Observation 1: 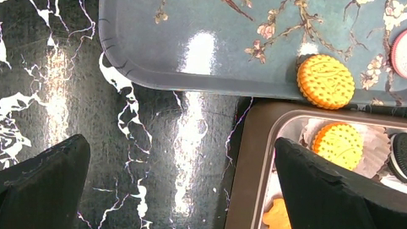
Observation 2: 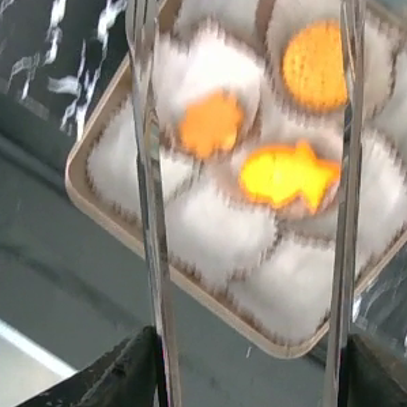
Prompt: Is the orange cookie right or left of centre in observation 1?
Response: right

